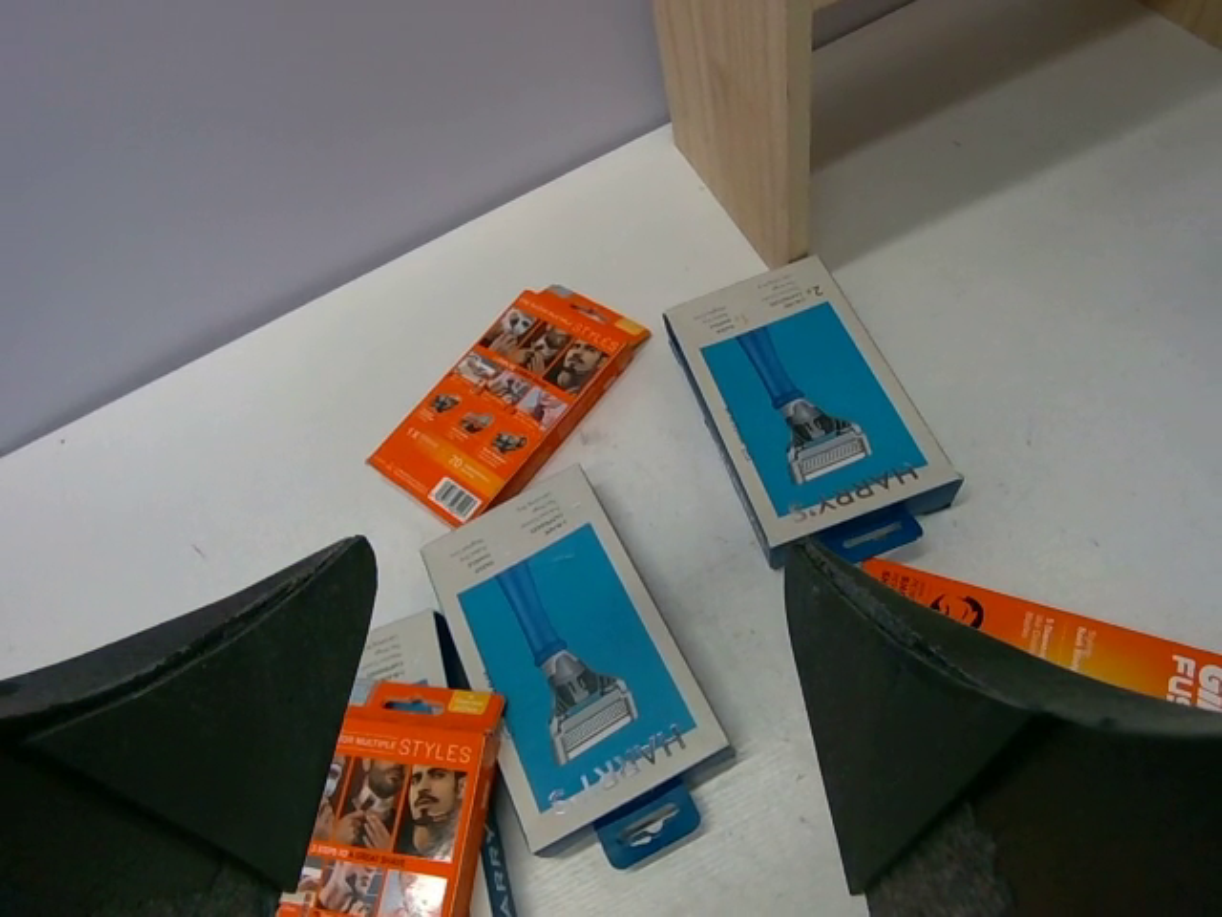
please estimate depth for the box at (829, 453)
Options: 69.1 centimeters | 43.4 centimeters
43.4 centimeters
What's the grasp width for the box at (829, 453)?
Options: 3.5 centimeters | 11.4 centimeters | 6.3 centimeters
11.4 centimeters
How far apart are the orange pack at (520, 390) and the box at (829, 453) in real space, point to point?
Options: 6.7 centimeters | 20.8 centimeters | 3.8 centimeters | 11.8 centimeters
20.8 centimeters
